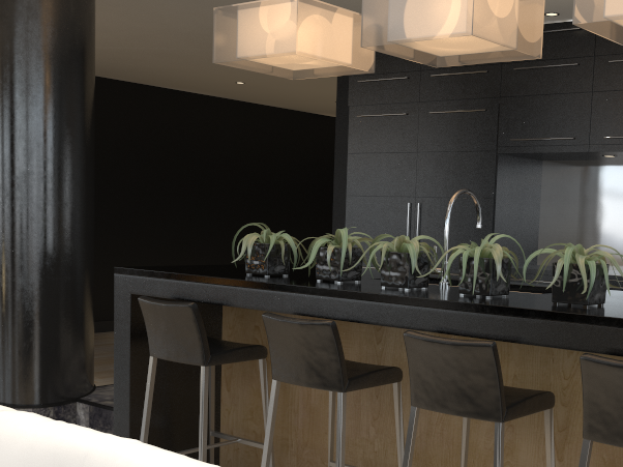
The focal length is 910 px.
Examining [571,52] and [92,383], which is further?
[571,52]

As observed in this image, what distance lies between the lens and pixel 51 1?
5.27m

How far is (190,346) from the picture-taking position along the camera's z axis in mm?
4002

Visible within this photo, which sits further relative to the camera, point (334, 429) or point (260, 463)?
point (260, 463)

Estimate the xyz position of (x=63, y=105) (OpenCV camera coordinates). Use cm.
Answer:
(-138, -71, 534)

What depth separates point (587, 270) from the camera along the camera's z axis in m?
3.07

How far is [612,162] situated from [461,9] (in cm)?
363

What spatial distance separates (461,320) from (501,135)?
3689mm

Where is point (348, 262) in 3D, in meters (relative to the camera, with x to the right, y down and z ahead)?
(0.16, 0.12, 3.89)

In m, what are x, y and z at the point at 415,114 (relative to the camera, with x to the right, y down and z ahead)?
(0.80, -0.91, 7.10)

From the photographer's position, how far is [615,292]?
3.84 m

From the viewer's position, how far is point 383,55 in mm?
7320

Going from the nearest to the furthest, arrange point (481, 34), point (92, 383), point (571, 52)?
point (481, 34), point (92, 383), point (571, 52)

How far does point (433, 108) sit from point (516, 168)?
30.8 inches

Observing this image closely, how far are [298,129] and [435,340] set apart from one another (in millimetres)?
9485

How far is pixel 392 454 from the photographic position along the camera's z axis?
4.05 meters

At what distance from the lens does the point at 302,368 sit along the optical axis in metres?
3.55

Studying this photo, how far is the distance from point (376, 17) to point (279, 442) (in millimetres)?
2099

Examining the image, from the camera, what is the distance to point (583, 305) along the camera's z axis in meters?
3.08

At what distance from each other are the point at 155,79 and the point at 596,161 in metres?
5.14

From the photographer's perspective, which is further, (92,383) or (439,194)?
(439,194)

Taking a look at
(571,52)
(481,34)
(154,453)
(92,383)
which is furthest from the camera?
(571,52)

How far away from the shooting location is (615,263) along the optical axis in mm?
3072
